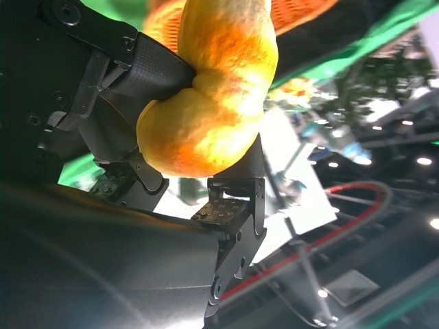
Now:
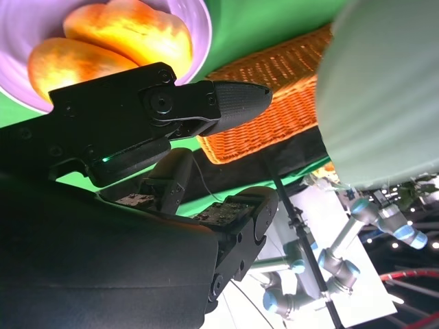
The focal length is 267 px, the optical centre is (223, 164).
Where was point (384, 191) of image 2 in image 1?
[336, 113]
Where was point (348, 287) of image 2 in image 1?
[297, 203]
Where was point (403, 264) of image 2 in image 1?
[340, 180]
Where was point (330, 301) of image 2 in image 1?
[288, 217]
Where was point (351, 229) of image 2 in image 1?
[301, 152]
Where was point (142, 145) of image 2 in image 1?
moved
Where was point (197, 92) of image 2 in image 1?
moved
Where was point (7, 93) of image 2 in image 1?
out of view
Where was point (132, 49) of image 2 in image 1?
out of view
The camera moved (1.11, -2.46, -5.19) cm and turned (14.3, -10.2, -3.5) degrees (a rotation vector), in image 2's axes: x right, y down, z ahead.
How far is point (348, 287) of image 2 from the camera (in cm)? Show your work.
Match in image 1: (297, 203)
Lens distortion: small
Corrected for the turn = (297, 203) rotated by (-14.3, 10.2, 3.5) degrees = (355, 288)
Parallax in x = 355 − 348 = 7 px, too small to triangulate
Estimated depth ≈ 154.9 cm
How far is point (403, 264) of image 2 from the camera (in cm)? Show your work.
Match in image 1: (340, 180)
Lens distortion: small
Corrected for the turn = (340, 180) rotated by (-14.3, 10.2, 3.5) degrees = (407, 265)
Parallax in x = 407 − 403 = 4 px, too small to triangulate
Estimated depth ≈ 462.7 cm
